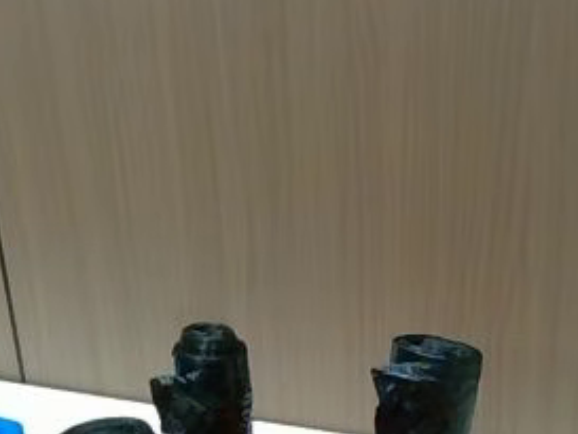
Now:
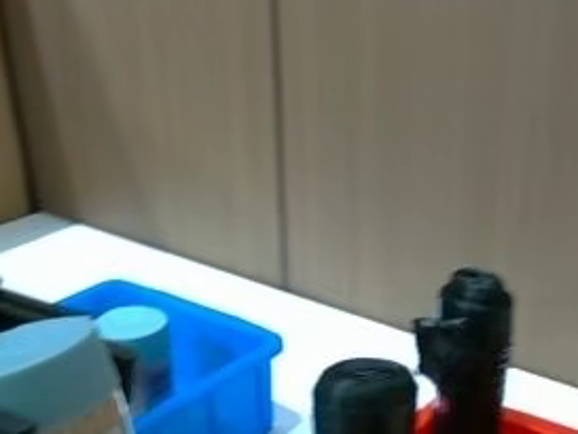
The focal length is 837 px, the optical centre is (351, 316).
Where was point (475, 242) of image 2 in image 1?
[208, 302]
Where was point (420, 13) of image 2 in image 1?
[125, 89]
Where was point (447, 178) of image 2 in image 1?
[175, 246]
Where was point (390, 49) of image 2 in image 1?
[101, 126]
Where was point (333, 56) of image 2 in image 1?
[43, 137]
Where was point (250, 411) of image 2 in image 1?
out of view
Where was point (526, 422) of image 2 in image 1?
out of view
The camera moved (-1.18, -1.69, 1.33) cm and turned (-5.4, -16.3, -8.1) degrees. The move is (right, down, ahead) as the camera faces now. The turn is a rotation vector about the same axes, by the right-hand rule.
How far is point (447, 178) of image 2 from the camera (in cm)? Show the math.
In image 1: (175, 246)
Lens distortion: small
Without the rotation = (175, 246) rotated by (5.4, 16.3, 8.1) degrees = (432, 160)
Parallax in y = 160 − 178 = -18 px
Pixels from centre = 160 − 316 = -156 px
Depth = (focal length × move down − pixels from centre × move ahead) ÷ parallax = (837 × (-1.69) − (-156) × 1.33) ÷ (-18) = (-1414.53 − (-207.48)) ÷ (-18) = -1207.05 ÷ (-18) = 67.1 cm
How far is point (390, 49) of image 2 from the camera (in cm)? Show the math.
In image 1: (101, 126)
Lens distortion: small
Without the rotation = (101, 126) rotated by (5.4, 16.3, 8.1) degrees = (376, 33)
Parallax in y = 33 − 49 = -16 px
Pixels from centre = 33 − 316 = -283 px
Depth = (focal length × move down − pixels from centre × move ahead) ÷ parallax = (837 × (-1.69) − (-283) × 1.33) ÷ (-16) = (-1414.53 − (-376.39)) ÷ (-16) = -1038.14 ÷ (-16) = 64.9 cm
